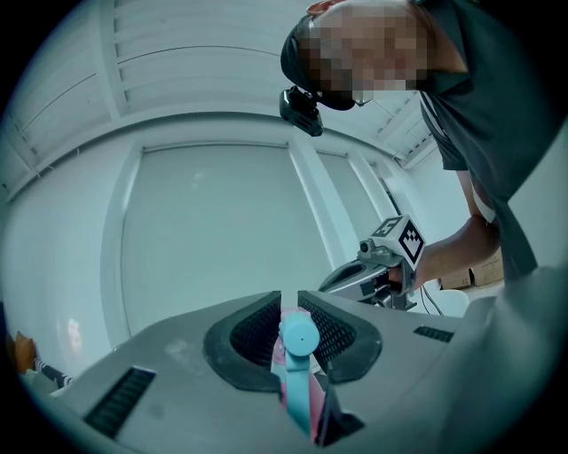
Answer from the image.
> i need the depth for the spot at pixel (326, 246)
approx. 44.5 inches
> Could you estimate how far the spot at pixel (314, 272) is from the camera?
approx. 39.7 inches
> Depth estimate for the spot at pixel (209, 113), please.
approx. 40.4 inches
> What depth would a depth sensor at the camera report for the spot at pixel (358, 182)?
approx. 68.8 inches
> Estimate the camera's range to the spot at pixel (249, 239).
approx. 37.0 inches
